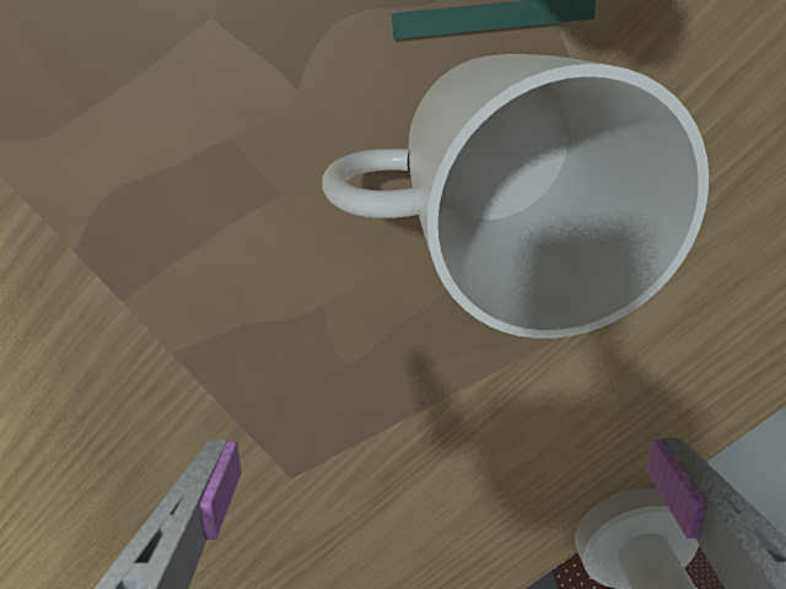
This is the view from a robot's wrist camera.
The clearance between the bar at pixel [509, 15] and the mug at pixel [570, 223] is 1.2 centimeters.
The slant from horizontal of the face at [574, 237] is 88 degrees.
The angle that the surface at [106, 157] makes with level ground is 0 degrees.
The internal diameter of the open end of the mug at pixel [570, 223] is 9.0 centimeters.
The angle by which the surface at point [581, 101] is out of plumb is 4 degrees.
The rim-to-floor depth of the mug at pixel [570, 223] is 11.5 centimeters.
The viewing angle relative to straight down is 27 degrees.
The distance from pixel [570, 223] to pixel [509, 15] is 10.4 centimeters.
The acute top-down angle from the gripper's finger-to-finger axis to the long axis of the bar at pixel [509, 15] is 4 degrees.
